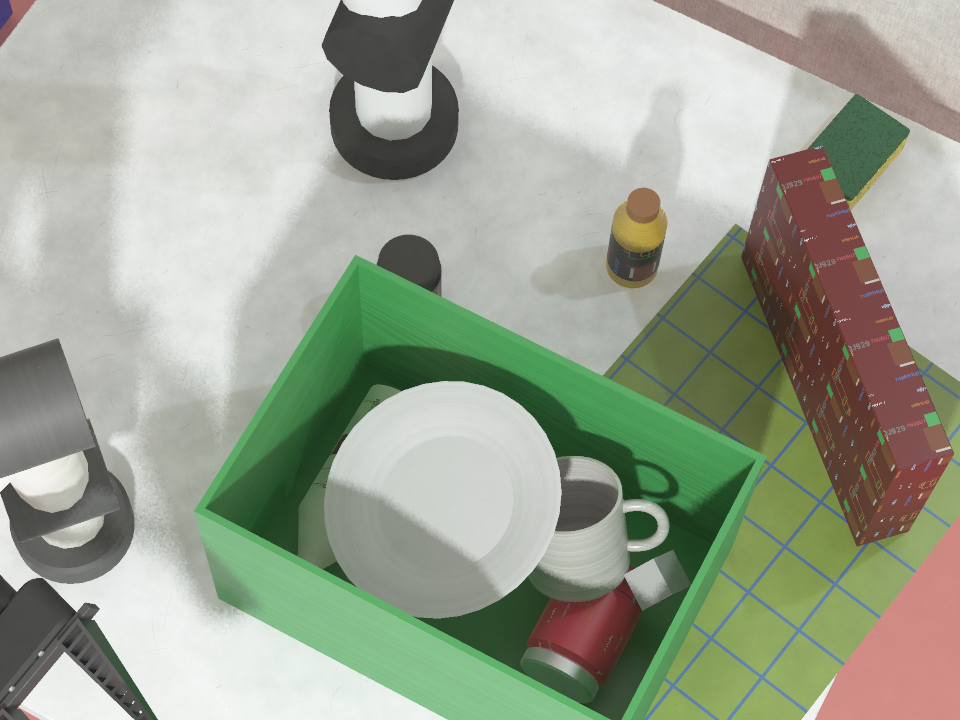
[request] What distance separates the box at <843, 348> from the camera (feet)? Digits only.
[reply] 6.1
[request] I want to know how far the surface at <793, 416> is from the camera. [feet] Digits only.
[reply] 6.6
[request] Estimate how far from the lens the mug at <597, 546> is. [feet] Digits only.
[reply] 5.9
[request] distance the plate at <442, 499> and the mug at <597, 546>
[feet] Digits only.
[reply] 0.4
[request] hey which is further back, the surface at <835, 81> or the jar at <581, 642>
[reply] surface at <835, 81>
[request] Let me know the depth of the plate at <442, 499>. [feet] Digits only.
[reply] 6.0
